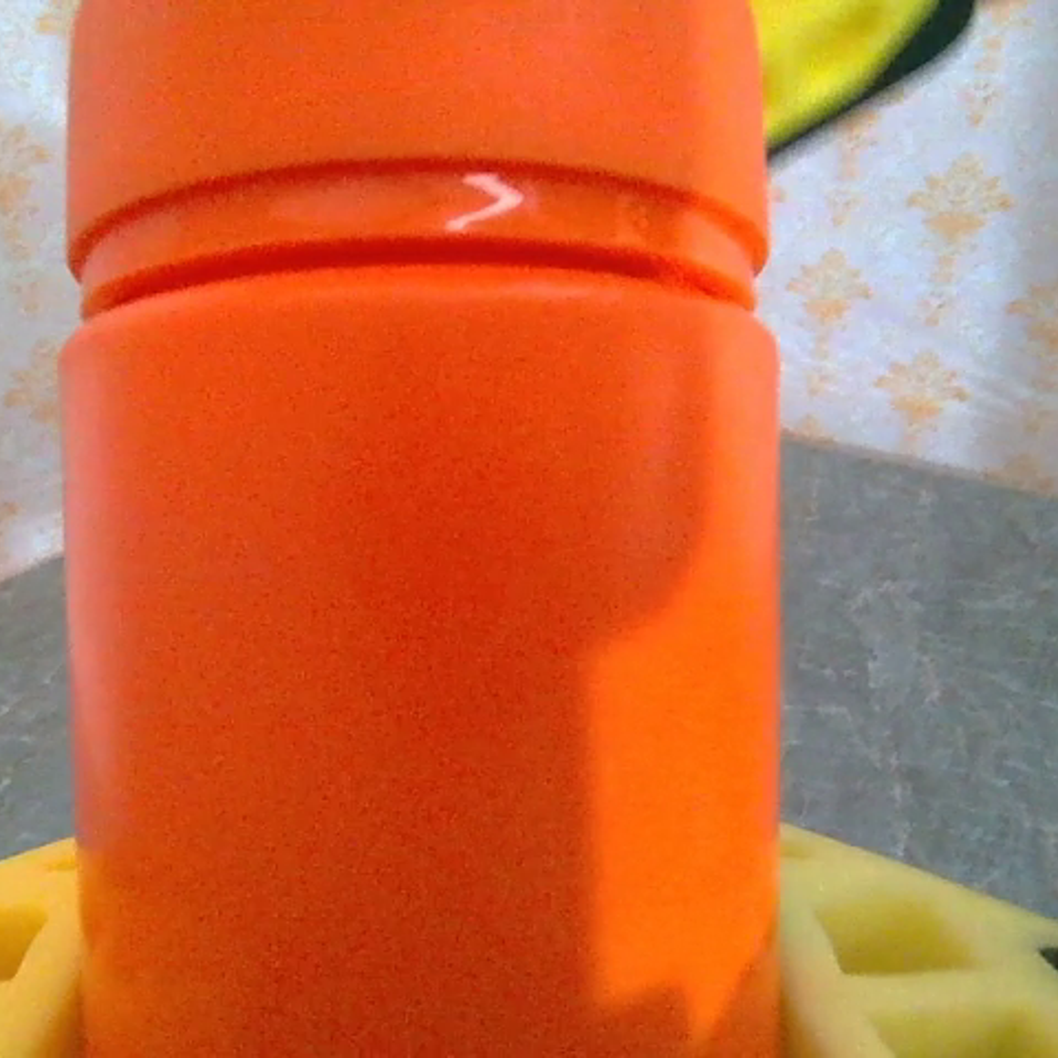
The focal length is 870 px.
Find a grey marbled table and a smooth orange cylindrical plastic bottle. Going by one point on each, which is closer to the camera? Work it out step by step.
Grey marbled table: pixel (951, 662), depth ≈ 38.6 cm
Smooth orange cylindrical plastic bottle: pixel (411, 618), depth ≈ 4.9 cm
Depths: 4.9 < 38.6
Closer: smooth orange cylindrical plastic bottle
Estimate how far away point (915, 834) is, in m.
0.30
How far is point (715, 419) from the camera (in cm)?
5.5
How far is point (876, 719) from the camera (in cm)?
35.7
